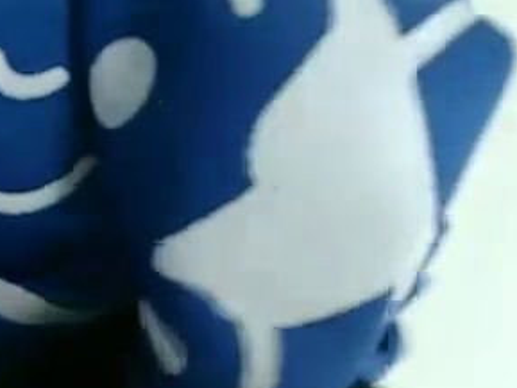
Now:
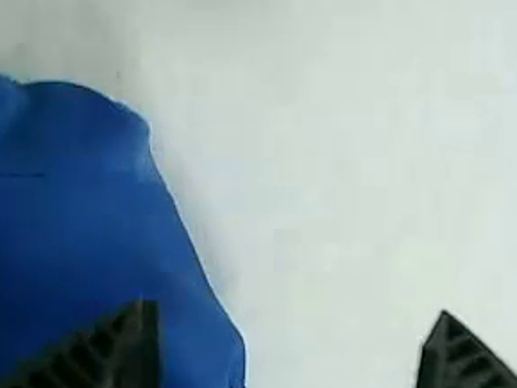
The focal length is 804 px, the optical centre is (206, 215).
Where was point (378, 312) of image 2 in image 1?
out of view
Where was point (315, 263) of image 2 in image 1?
out of view
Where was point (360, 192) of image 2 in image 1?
out of view
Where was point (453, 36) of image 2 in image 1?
out of view
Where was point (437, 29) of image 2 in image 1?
out of view
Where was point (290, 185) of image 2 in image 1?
out of view
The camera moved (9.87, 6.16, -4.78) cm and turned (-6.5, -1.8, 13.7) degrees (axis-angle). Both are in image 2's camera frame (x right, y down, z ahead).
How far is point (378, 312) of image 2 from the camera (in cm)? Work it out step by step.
Same point in image 1: out of view, so can't triangulate
Depth ≈ 20.4 cm
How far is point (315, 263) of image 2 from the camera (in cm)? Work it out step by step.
Same point in image 1: out of view, so can't triangulate
Depth ≈ 20.1 cm
